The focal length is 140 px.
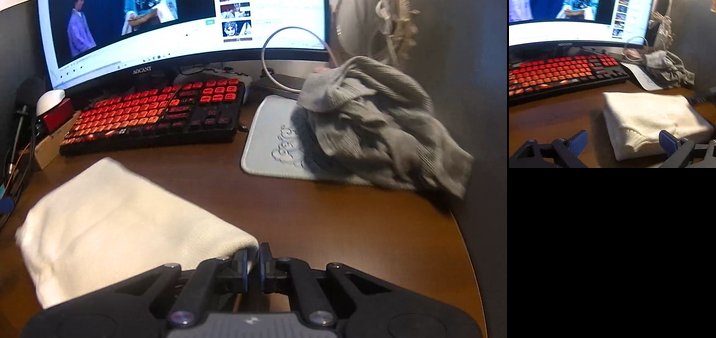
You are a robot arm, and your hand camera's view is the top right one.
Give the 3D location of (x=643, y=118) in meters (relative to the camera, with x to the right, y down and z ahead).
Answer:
(0.048, 0.053, 0.200)

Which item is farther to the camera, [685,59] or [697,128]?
[685,59]

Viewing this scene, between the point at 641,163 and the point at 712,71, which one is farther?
the point at 712,71

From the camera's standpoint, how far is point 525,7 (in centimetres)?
26.2

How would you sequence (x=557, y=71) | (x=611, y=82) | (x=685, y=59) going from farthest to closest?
1. (x=685, y=59)
2. (x=611, y=82)
3. (x=557, y=71)

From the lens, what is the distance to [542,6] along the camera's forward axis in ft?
0.942

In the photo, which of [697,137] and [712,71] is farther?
[712,71]

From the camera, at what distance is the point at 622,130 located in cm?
18.1

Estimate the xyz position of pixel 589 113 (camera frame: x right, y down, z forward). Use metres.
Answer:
(-0.047, 0.061, 0.272)

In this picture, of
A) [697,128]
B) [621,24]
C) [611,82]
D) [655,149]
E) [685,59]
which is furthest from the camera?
[685,59]

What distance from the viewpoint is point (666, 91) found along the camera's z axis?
423 millimetres

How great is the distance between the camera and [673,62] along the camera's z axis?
0.477 meters

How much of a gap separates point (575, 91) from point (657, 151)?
23.9 cm

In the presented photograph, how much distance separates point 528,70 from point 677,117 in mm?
365

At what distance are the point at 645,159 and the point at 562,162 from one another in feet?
0.539

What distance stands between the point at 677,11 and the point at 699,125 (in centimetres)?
51.3

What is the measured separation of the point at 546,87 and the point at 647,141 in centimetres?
24.2

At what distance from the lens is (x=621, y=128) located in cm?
18.1

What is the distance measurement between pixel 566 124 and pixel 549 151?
0.163 metres

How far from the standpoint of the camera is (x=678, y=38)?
0.519 meters

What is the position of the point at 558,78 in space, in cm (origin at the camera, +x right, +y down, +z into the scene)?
(-13.5, -1.6, 32.1)

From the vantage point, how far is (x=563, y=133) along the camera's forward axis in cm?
21.3

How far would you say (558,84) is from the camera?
1.000ft
